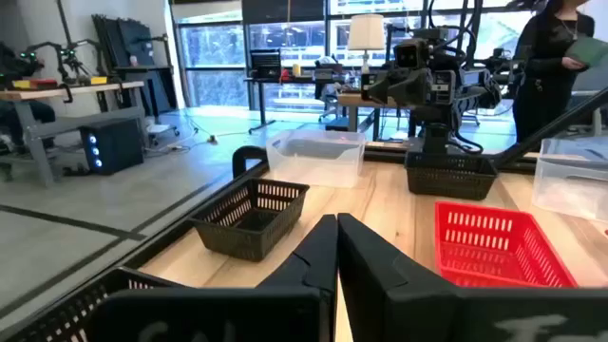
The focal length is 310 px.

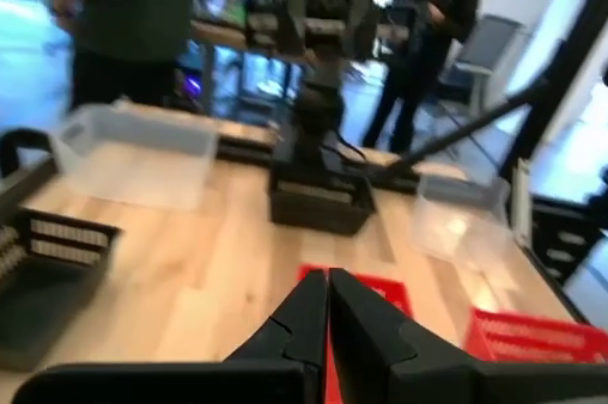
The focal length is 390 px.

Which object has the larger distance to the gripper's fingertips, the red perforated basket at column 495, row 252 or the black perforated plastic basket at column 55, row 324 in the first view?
red perforated basket
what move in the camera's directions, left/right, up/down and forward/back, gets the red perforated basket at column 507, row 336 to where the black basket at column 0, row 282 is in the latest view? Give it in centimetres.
left 50.7 / up 6.2 / back 3.4
